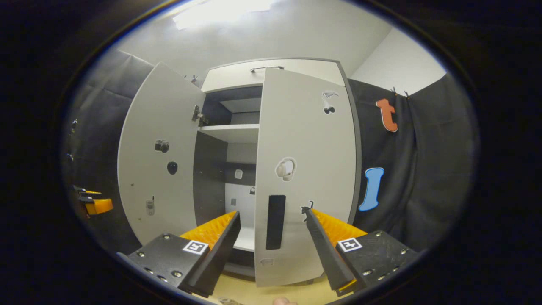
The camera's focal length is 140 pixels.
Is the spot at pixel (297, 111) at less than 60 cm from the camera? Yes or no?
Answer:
Yes.
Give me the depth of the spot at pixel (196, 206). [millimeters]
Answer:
406 mm.
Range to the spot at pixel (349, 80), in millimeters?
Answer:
716 mm.
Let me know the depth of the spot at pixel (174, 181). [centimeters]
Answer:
30.8 cm.
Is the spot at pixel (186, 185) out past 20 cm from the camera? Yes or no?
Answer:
Yes.
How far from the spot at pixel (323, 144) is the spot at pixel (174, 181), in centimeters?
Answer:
42.1 cm.
